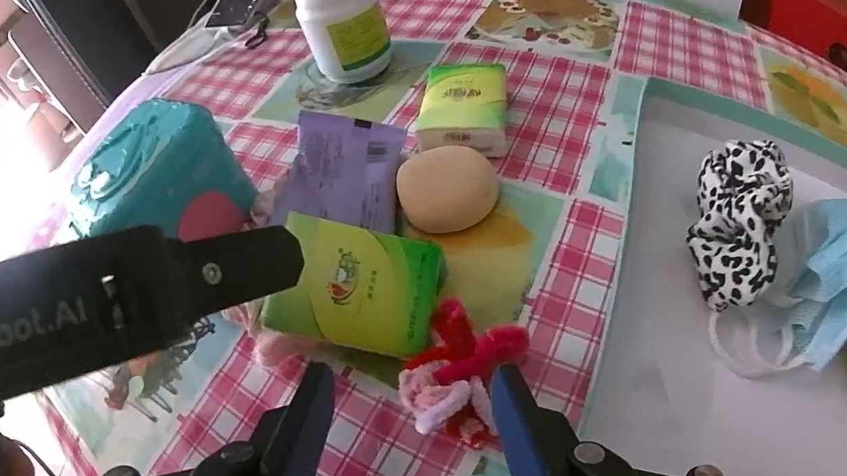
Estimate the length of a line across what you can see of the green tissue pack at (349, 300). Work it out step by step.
Real span ≈ 4.6 cm
Endpoints: (340, 345), (366, 229)
Span in pixels = √((366 − 340)² + (345 − 229)²) = 119 px
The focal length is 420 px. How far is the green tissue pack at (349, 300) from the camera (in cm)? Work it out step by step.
Depth = focal length × real span ÷ span in pixels = 420 × 4.6 ÷ 119 = 16.2 cm
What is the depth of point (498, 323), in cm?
17.1
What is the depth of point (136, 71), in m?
0.588
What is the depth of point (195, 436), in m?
0.169
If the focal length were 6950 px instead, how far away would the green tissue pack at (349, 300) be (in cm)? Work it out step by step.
Depth = focal length × real span ÷ span in pixels = 6950 × 4.6 ÷ 119 = 268.7 cm
